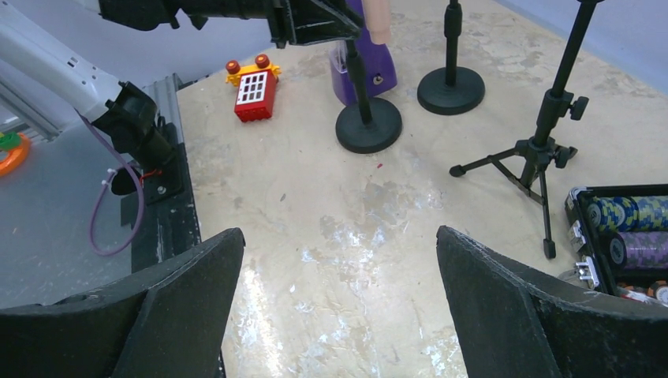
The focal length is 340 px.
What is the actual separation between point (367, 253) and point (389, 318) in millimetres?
87

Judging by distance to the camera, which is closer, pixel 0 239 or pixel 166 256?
pixel 166 256

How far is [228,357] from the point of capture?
0.41 meters

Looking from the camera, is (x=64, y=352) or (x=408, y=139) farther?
(x=408, y=139)

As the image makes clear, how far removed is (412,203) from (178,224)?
370 mm

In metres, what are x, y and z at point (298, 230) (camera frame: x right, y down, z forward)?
(-0.051, 0.059, 0.496)

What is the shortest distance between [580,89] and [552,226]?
25.7cm

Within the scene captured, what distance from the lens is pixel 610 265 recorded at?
35.4 centimetres

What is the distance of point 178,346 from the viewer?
0.09 metres

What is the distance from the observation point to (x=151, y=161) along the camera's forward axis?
1.992ft

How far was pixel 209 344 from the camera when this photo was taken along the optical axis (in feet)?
0.37

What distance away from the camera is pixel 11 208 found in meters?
0.68

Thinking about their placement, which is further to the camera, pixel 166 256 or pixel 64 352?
pixel 166 256

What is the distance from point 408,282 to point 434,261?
41 mm

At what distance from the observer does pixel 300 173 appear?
1.834 feet

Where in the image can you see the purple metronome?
[371,66]

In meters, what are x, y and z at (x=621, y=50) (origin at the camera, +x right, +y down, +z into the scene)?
(0.462, -0.223, 0.537)

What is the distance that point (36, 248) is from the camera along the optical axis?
0.59 metres
